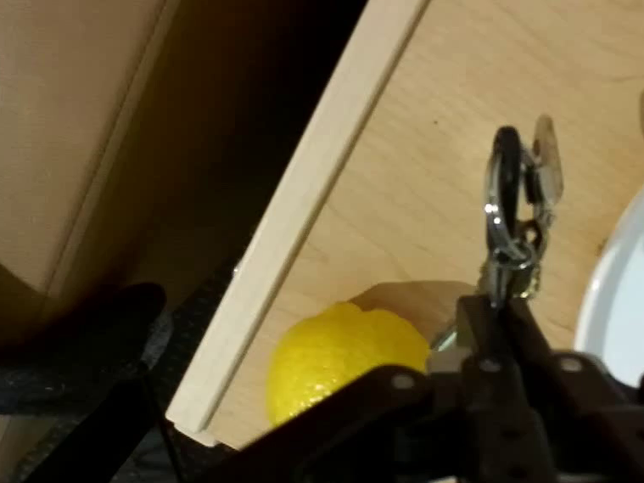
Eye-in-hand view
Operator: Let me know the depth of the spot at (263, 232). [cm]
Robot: approx. 27.1 centimeters
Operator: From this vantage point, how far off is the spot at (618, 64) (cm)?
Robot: approx. 22.5 centimeters
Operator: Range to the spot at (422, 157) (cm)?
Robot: approx. 24.6 centimeters
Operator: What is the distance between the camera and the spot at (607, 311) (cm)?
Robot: approx. 24.3 centimeters
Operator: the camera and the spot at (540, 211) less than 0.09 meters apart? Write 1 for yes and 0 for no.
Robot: 0
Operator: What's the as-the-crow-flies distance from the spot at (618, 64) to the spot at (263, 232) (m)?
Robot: approx. 0.156 meters
